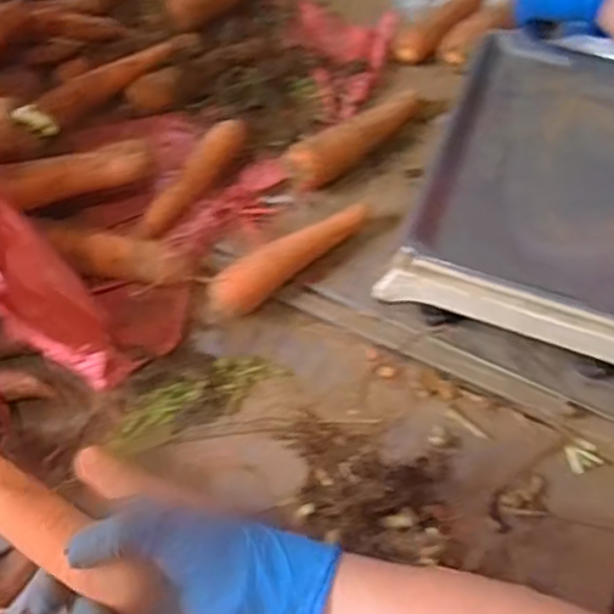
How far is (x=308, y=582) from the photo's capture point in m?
0.391

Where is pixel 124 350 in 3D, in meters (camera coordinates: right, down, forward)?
(-0.168, 0.040, 0.662)

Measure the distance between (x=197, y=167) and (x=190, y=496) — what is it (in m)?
0.352

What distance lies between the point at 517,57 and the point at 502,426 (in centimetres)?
39.3

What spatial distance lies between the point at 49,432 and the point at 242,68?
484 millimetres

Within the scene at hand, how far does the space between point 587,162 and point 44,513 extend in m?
0.567

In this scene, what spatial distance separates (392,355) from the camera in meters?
0.694

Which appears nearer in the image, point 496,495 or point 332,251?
point 496,495

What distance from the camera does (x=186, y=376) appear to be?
0.668 meters

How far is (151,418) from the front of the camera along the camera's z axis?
2.138 feet

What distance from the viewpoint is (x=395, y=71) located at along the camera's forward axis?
3.038 feet

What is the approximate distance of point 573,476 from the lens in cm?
63.6

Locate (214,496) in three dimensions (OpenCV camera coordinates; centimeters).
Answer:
(-7.9, 16.0, 61.2)

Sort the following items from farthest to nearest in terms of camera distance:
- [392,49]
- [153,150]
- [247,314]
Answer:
[392,49]
[153,150]
[247,314]

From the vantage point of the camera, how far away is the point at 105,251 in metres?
0.710

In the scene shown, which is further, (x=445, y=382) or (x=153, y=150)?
(x=153, y=150)

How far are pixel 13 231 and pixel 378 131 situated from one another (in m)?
0.401

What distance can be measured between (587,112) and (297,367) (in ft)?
1.294

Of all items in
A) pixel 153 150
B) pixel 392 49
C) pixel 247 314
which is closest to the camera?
pixel 247 314

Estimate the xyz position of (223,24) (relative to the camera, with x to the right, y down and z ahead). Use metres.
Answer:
(-0.109, -0.367, 0.927)

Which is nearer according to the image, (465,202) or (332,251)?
(465,202)

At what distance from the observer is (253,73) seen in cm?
87.1

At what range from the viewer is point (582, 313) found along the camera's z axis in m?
0.610
